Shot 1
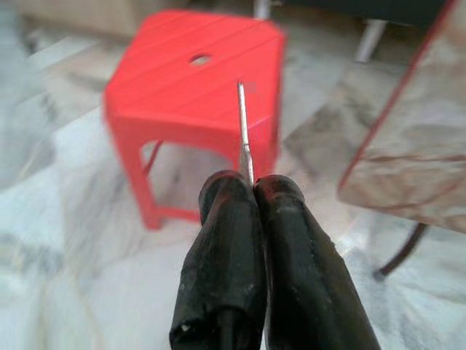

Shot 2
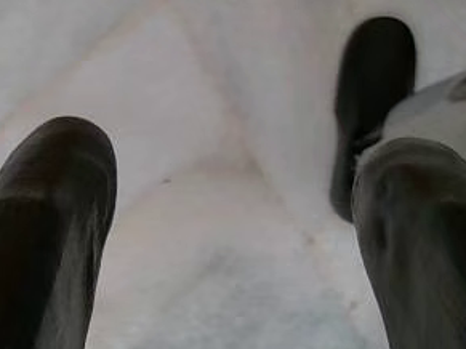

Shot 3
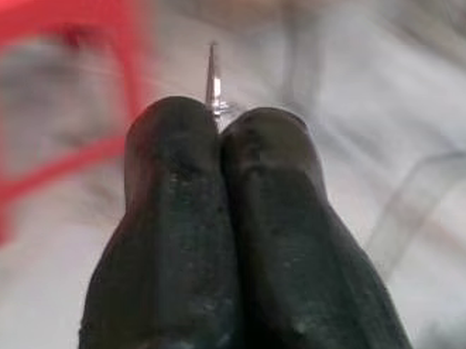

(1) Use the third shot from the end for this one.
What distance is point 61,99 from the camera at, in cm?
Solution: 102.1 cm
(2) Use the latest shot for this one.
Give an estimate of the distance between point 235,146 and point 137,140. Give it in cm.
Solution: 1.8 cm
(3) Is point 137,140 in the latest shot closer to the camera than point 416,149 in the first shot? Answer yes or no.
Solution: Yes
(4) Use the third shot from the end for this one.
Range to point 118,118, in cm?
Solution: 43.0 cm
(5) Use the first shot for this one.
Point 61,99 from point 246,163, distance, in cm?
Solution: 111.9 cm
